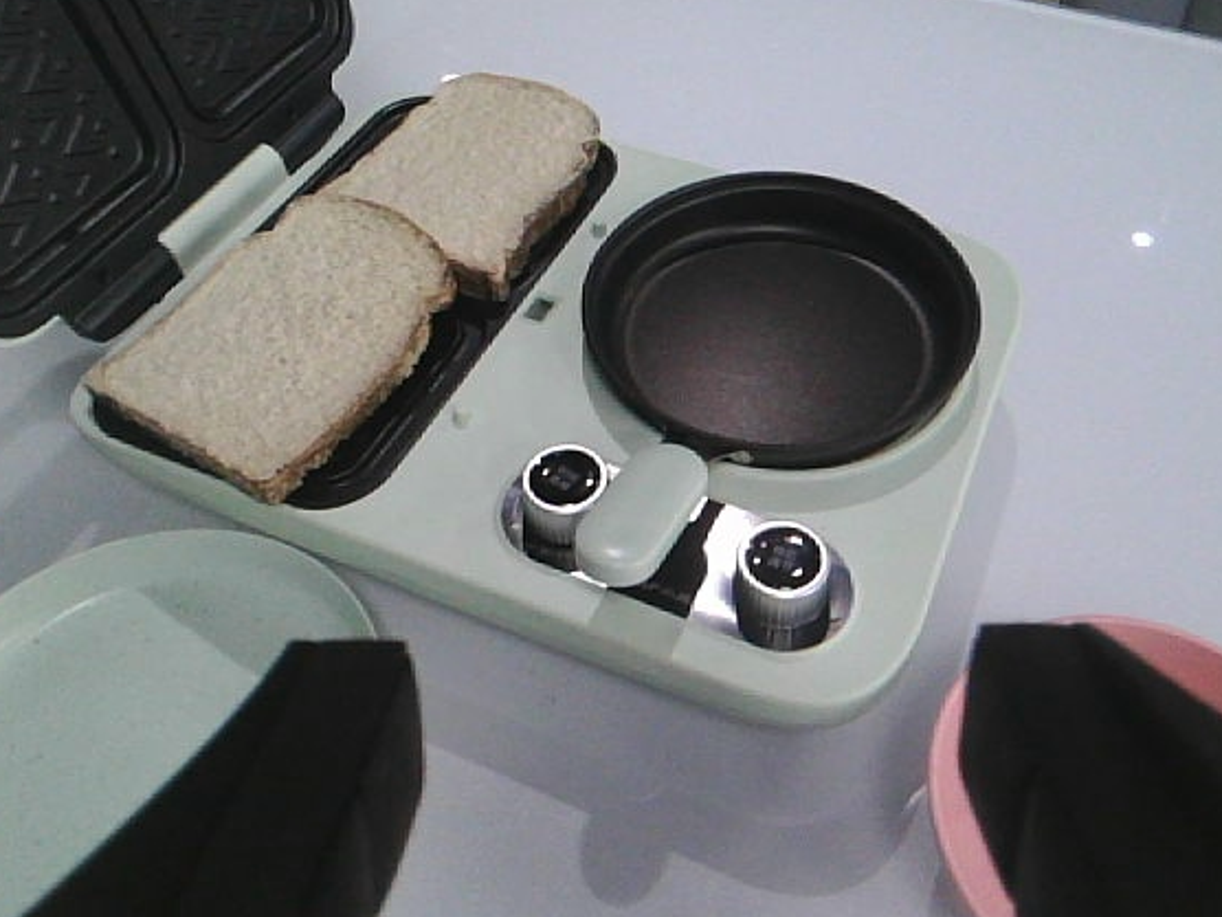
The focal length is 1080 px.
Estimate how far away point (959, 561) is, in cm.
45.5
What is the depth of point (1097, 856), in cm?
7.5
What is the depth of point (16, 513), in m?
0.48
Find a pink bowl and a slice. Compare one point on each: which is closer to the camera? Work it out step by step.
Pink bowl: pixel (1212, 674), depth ≈ 36.2 cm
Slice: pixel (304, 326), depth ≈ 44.3 cm
Depths: 36.2 < 44.3
Closer: pink bowl
